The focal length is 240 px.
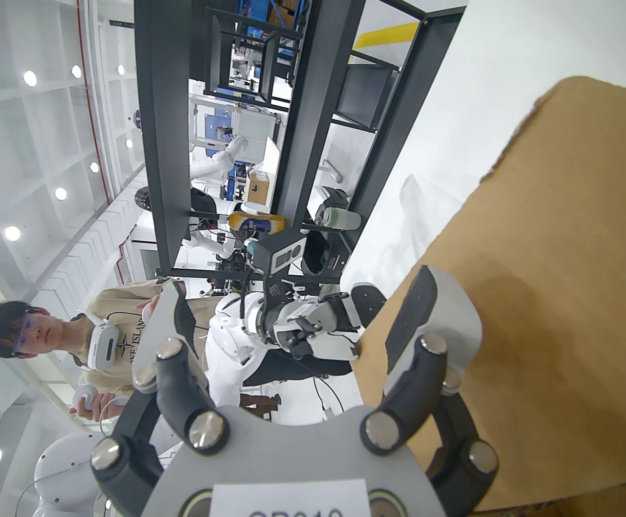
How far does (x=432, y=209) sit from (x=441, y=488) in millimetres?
346

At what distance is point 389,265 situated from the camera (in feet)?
1.407

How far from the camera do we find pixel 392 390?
66mm

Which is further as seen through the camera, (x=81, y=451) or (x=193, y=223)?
(x=193, y=223)

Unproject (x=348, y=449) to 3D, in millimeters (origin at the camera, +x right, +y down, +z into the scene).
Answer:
(9, 48, 55)

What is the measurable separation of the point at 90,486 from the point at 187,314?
483 mm

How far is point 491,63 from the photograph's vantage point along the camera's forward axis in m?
0.265

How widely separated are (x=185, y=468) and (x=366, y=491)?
41 millimetres

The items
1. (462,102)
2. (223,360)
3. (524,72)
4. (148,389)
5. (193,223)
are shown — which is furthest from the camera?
(193,223)

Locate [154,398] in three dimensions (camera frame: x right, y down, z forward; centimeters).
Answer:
(-5.0, 4.8, 7.4)

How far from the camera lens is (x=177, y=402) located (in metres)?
0.061

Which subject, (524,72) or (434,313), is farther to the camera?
(524,72)

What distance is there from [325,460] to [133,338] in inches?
39.07

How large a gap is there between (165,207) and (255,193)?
1.159 meters

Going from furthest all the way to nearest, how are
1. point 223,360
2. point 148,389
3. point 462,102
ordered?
point 223,360, point 462,102, point 148,389

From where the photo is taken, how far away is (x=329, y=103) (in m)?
0.468

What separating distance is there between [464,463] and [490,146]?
32.4cm

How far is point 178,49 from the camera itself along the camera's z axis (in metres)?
0.520

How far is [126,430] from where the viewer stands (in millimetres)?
64

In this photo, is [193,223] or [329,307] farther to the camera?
[193,223]

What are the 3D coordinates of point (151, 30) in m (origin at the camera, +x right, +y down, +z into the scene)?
(-0.262, -0.363, 0.361)

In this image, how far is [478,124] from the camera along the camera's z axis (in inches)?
11.12

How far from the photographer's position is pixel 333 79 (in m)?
0.445
